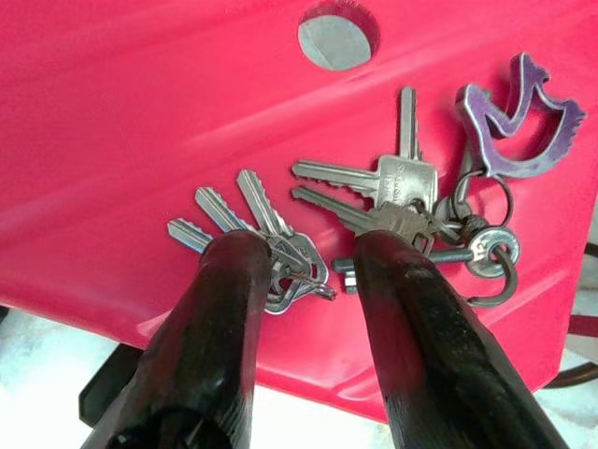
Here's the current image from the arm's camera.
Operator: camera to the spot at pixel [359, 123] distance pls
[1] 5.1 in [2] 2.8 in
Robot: [1] 5.1 in
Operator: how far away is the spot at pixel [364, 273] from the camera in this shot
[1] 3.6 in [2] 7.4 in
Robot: [1] 3.6 in
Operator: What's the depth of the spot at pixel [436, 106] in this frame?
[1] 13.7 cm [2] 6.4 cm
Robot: [1] 13.7 cm
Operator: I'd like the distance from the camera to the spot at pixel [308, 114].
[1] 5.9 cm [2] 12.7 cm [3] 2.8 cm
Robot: [2] 12.7 cm
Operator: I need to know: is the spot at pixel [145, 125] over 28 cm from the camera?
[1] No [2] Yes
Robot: [1] No
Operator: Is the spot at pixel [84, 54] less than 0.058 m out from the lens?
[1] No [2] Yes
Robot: [1] No
